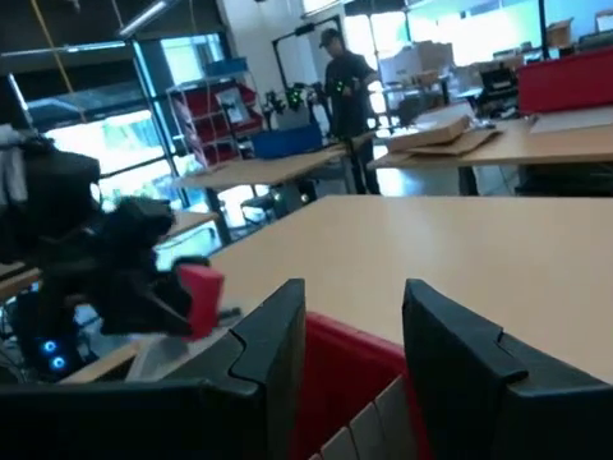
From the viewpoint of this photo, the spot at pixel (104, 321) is 37.7 cm away.
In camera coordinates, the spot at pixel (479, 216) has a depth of 103.7 cm.
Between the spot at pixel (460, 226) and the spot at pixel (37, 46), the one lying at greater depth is the spot at pixel (37, 46).
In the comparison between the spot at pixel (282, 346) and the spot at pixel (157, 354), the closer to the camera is the spot at pixel (282, 346).
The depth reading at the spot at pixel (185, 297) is 40.6 cm.
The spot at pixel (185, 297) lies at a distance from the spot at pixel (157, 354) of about 31.8 cm.
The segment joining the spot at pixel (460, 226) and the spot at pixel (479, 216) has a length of 7.0 cm.
